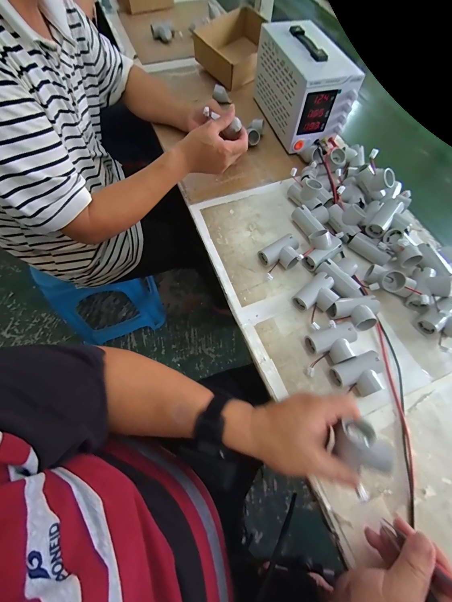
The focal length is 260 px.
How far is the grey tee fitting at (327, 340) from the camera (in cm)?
40.1
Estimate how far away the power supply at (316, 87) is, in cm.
60.5
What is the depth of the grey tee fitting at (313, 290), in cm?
43.5
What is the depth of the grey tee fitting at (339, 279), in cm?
45.0
